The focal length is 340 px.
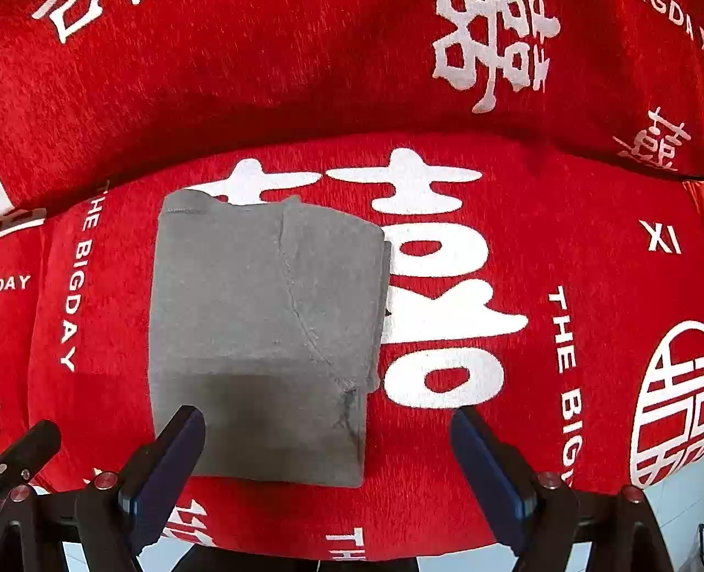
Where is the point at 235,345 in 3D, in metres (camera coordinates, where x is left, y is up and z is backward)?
(0.107, -0.054, -0.297)

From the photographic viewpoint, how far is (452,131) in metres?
0.420

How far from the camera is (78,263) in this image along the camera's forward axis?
0.401 meters

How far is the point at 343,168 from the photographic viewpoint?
0.425m

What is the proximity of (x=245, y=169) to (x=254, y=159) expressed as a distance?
2.0cm

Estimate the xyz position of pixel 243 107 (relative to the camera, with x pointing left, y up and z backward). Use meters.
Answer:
(0.124, 0.218, -0.352)

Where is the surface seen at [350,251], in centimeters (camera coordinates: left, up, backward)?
(0.2, 3.4, -33.4)

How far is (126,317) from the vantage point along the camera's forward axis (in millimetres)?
364

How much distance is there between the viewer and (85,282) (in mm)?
388

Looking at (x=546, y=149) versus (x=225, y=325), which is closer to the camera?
(x=225, y=325)

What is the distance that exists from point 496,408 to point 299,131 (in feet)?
1.356

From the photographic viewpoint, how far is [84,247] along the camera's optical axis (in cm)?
41.1

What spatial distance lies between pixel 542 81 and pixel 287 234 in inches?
14.65

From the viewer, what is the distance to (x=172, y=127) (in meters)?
0.360

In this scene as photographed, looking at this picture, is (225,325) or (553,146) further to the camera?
(553,146)

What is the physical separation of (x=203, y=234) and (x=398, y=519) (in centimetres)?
38.0

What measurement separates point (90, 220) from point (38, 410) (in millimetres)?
325

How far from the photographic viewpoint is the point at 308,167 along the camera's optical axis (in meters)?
0.427

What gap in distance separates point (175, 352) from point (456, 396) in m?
0.290

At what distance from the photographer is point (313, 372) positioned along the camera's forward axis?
0.292 m
